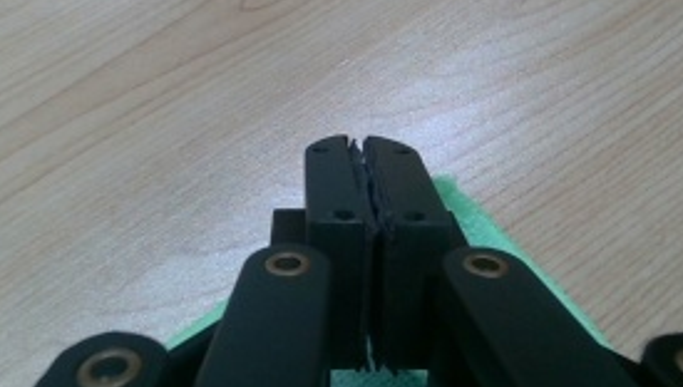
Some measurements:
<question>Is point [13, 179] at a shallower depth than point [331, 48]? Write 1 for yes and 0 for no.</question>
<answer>1</answer>
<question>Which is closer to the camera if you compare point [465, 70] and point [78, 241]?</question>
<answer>Point [78, 241].</answer>
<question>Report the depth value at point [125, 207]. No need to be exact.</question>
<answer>13 cm.</answer>
